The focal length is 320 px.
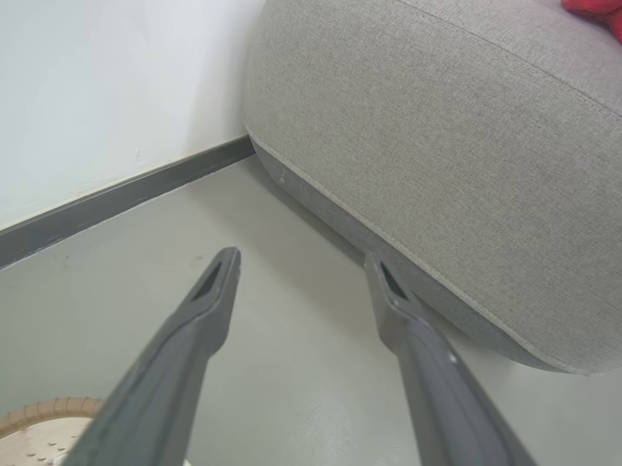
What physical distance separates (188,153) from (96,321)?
27.4 centimetres

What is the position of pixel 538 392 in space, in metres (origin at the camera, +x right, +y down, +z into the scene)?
(0.320, 0.224, 0.428)

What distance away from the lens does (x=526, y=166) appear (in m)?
0.265

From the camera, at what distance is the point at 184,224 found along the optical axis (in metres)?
0.451

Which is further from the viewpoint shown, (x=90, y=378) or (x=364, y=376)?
(x=364, y=376)

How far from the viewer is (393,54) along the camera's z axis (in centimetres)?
29.0

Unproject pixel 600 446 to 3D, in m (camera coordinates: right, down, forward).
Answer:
(0.390, 0.286, 0.396)

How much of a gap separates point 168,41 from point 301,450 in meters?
0.473

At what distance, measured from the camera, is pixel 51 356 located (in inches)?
11.81

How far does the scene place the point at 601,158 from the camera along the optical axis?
0.241 m

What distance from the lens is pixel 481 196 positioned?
29.2cm

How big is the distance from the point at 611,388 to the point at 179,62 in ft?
2.525

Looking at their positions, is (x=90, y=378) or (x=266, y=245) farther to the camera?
(x=266, y=245)

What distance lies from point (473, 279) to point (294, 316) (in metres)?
0.215

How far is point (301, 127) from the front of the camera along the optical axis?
0.375 m

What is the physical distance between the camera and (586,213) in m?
0.253

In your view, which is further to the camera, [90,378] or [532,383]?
[532,383]

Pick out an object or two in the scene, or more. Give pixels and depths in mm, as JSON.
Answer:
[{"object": "white wall", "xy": [45, 85], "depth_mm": 285}, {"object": "dark grey skirting board", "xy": [65, 224], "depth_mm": 380}]
